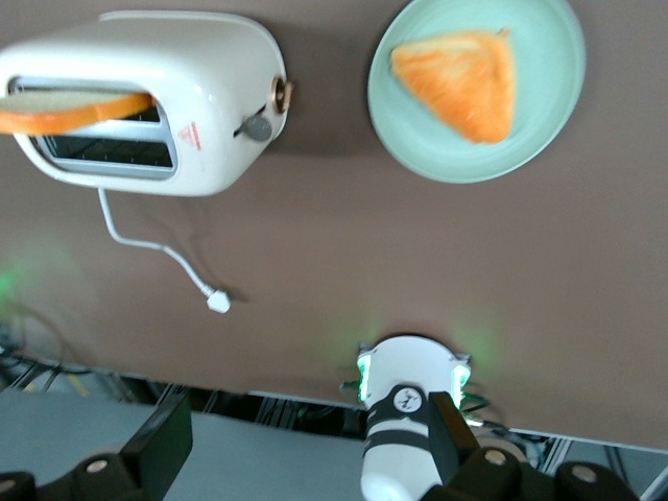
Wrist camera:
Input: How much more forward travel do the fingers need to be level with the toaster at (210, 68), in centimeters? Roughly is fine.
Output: 19 cm.
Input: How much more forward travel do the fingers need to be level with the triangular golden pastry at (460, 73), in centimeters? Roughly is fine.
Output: 24 cm.
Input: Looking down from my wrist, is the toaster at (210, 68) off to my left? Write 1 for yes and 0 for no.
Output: 1
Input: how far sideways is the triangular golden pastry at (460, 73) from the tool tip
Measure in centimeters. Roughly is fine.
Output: Right: 12 cm.
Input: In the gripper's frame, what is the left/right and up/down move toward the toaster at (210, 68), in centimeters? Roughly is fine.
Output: Left: 9 cm, up: 18 cm.
